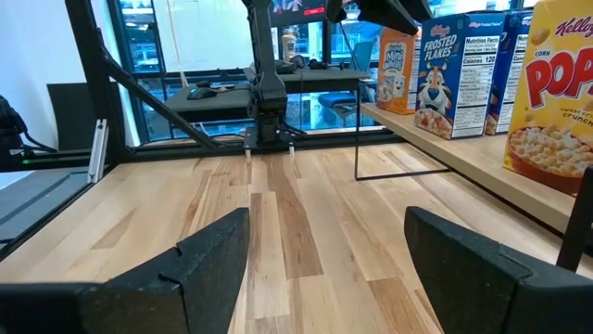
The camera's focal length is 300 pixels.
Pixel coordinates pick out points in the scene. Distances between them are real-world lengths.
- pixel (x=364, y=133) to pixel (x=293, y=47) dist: 892 mm
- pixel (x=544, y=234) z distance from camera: 402 mm
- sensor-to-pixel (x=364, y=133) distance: 826 mm
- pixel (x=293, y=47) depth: 1521 mm
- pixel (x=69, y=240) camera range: 420 mm
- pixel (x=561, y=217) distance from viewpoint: 177 mm
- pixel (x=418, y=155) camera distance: 708 mm
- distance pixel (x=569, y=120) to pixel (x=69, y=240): 566 mm
